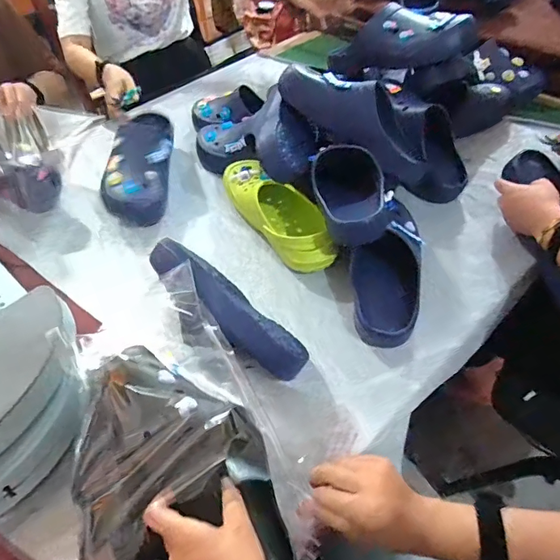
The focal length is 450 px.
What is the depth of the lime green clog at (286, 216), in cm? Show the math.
Edge pixels: (234, 162), (329, 267)
True span ≈ 24.4 cm
Span in the image = √((329 − 234)² + (267 − 162)²) = 142 px
Distance from the camera = focal length × true span ÷ span in the image = 450 × 24.4 ÷ 142 = 77.3 cm
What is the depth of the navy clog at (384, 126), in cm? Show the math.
Edge pixels: (290, 65), (464, 187)
True span ≈ 37.2 cm
Span in the image = √((464 − 290)² + (187 − 65)²) = 213 px
Distance from the camera = focal length × true span ÷ span in the image = 450 × 37.2 ÷ 213 = 78.6 cm
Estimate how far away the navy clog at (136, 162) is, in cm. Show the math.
Edge pixels: (148, 112), (136, 226)
True span ≈ 22.3 cm
Span in the image = √((148 − 136)² + (226 − 112)²) = 115 px
Distance from the camera = focal length × true span ÷ span in the image = 450 × 22.3 ÷ 115 = 87.3 cm
